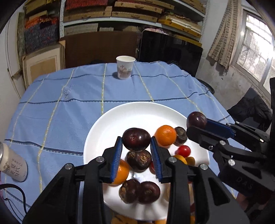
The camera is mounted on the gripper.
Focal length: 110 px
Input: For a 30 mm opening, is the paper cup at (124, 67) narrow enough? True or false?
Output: False
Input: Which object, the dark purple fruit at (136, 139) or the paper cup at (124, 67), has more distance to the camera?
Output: paper cup
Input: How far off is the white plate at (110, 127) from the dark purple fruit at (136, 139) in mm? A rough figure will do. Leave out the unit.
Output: 126
